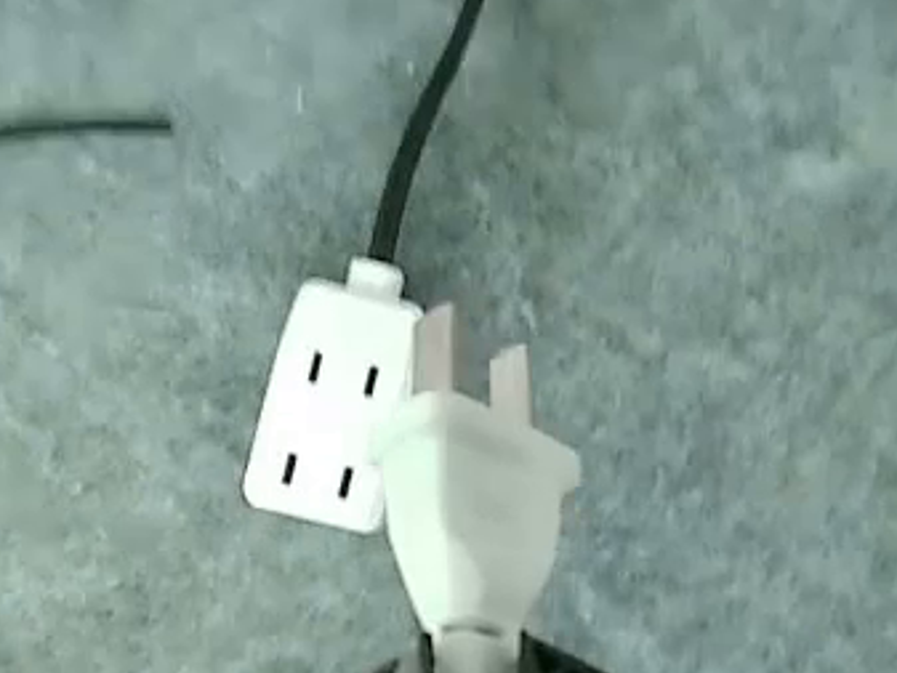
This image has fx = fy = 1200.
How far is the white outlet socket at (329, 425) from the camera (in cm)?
26.5
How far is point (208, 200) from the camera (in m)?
0.269
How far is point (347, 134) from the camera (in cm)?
27.0
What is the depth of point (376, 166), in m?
0.270
